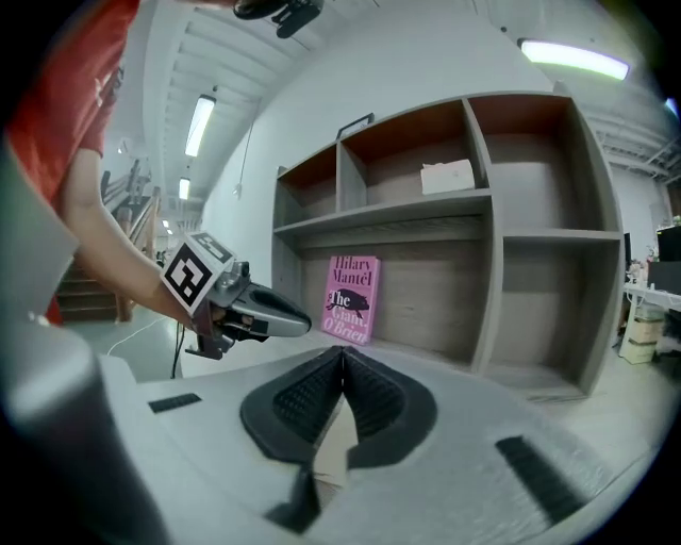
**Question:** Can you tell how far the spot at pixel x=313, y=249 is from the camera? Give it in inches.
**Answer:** 24.1in

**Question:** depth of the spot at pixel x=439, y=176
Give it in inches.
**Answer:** 9.1in

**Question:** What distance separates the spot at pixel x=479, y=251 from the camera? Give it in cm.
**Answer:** 29.5cm

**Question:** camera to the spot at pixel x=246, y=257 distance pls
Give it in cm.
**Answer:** 113.0cm

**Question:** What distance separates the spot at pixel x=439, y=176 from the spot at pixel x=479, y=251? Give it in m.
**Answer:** 0.194m

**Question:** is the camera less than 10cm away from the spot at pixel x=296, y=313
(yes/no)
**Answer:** No

